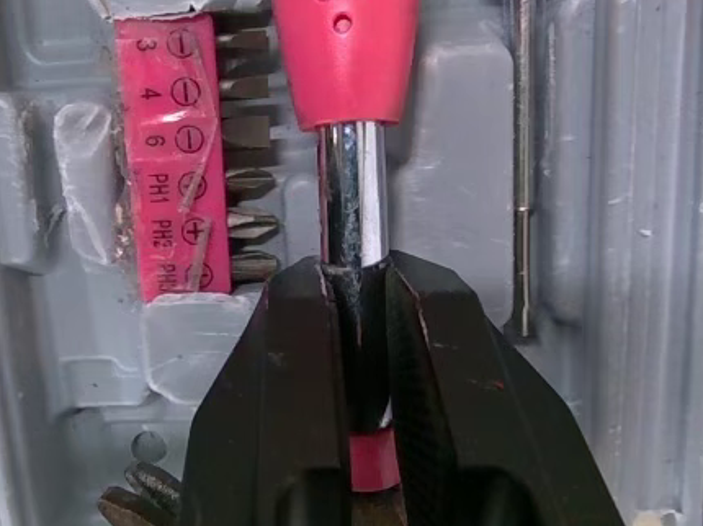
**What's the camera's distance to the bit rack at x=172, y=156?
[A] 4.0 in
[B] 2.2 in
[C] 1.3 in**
A

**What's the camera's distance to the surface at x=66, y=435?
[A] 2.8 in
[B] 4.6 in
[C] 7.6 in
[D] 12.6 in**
B

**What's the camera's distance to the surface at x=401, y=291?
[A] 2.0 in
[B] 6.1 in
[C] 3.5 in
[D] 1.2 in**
C

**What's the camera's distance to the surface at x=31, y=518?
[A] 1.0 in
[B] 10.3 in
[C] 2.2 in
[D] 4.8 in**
D

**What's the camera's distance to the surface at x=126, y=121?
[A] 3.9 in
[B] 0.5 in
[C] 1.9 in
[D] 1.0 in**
A

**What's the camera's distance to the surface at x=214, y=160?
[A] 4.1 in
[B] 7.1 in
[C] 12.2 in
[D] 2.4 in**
A

